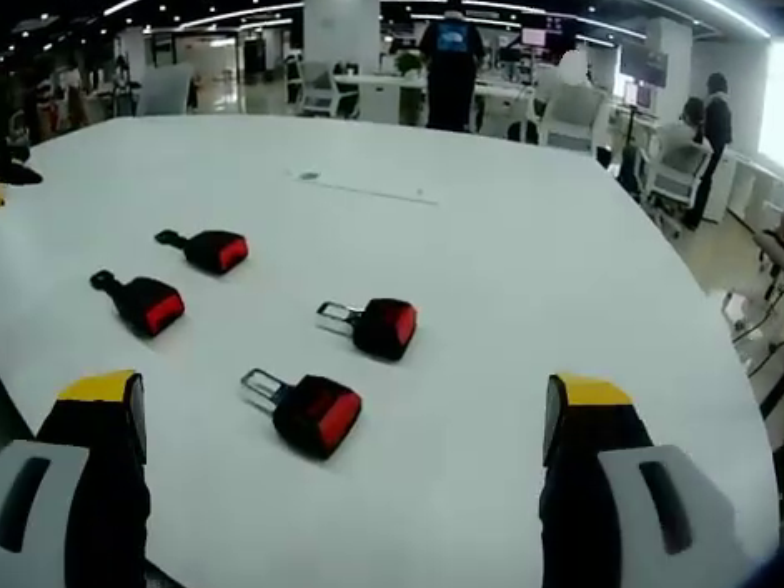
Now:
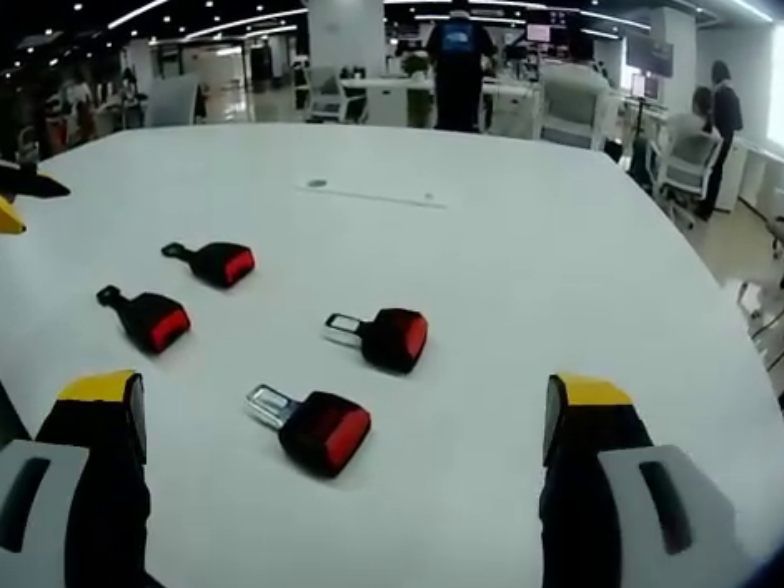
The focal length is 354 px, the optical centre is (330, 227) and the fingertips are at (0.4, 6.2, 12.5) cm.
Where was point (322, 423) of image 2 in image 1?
[314, 406]
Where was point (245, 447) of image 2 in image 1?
[240, 430]
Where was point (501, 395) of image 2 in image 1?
[490, 385]
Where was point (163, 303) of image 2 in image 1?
[158, 288]
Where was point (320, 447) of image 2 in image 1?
[314, 429]
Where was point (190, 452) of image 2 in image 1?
[186, 435]
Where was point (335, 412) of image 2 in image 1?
[327, 395]
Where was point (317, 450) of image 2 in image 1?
[310, 432]
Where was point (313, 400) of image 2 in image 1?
[306, 384]
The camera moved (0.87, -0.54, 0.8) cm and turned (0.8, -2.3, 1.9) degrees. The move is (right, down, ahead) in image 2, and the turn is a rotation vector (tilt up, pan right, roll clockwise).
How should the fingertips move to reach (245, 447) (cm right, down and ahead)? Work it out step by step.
Match in image 1: (240, 430)
Lens distortion: too large to triangulate
Estimated depth ≈ 21.1 cm
Right of the camera ≈ -6.1 cm
Down from the camera ≈ 15.6 cm
From the fingertips = (right, down, depth) - fingertips = (-6.1, 15.6, 21.1) - (0.4, 6.2, 12.5) = (-6.5, 9.4, 8.6) cm
Between the fingers? no
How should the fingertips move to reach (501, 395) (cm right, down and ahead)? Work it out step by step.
Match in image 1: (490, 385)
Lens distortion: too large to triangulate
Estimated depth ≈ 23.5 cm
Right of the camera ≈ 13.6 cm
Down from the camera ≈ 13.4 cm
From the fingertips = (right, down, depth) - fingertips = (13.6, 13.4, 23.5) - (0.4, 6.2, 12.5) = (13.2, 7.2, 11.0) cm
Between the fingers? no
